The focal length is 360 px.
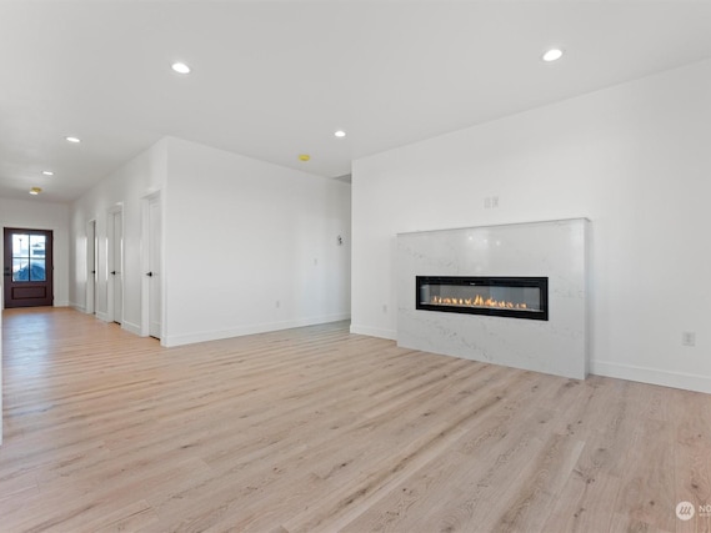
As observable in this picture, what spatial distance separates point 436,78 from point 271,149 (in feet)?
8.90

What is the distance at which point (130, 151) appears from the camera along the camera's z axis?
5384mm

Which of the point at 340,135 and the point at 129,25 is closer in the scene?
the point at 129,25

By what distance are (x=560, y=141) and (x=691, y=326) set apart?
199 centimetres

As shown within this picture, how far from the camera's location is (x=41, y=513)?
4.96ft

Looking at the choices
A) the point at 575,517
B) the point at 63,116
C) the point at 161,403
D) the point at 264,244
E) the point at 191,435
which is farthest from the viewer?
the point at 264,244

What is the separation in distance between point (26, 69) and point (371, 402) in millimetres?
3943

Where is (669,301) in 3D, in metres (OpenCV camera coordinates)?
(2.63, 0.29, 2.94)

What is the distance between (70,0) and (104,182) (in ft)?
19.0

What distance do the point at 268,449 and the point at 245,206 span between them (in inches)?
164

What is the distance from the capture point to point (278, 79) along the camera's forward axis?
3.21m

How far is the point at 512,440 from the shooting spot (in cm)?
205

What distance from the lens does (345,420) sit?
7.78 feet

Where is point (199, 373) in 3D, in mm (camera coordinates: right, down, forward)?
(-1464, 1011, 3455)

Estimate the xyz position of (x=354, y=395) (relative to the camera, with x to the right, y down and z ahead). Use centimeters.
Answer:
(-1, 101, 283)

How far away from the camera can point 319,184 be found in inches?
259

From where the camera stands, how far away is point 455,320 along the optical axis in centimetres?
407

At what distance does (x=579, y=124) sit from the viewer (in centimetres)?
341

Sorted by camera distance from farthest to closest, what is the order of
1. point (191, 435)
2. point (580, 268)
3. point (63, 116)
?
point (63, 116) > point (580, 268) > point (191, 435)

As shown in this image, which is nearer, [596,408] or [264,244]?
[596,408]

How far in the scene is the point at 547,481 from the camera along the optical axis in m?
1.66

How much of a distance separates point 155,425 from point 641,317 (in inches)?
152

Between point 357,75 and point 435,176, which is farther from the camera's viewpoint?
point 435,176
